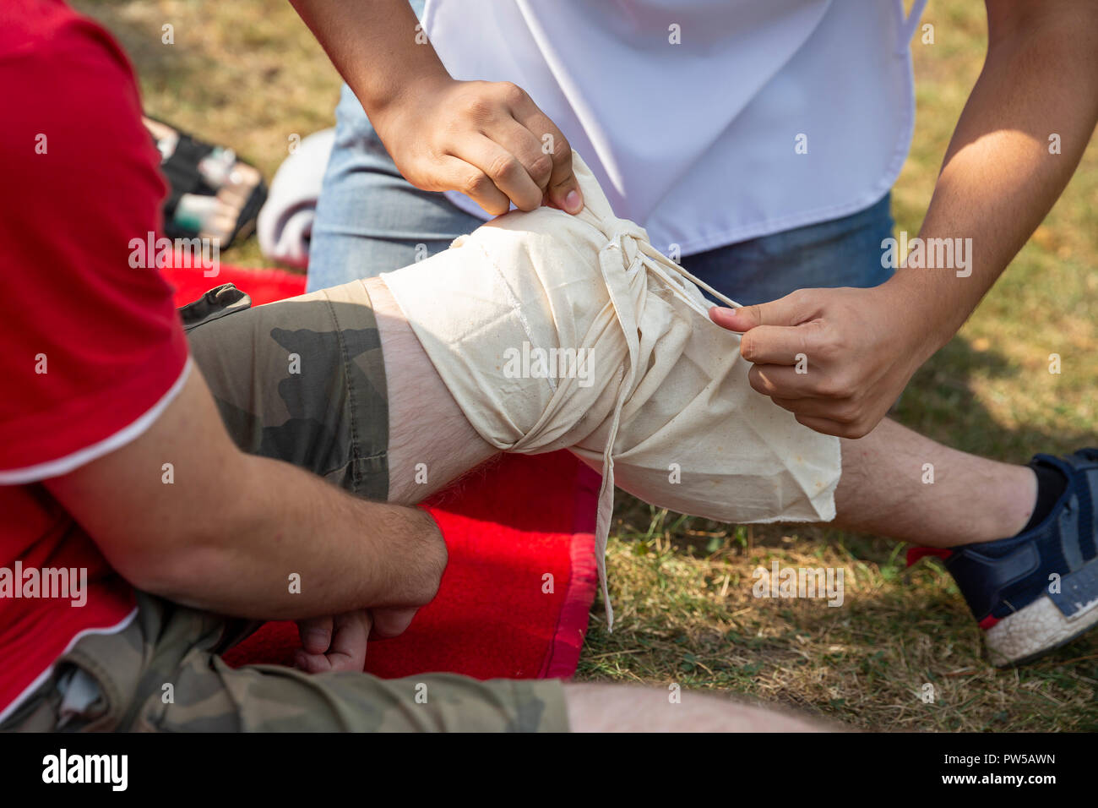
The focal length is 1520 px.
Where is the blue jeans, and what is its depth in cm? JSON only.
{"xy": [432, 222], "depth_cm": 141.0}
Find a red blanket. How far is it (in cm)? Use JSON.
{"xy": [489, 556], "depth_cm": 134.7}
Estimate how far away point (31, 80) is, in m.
0.852
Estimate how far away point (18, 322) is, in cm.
86.3
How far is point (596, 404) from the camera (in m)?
1.144
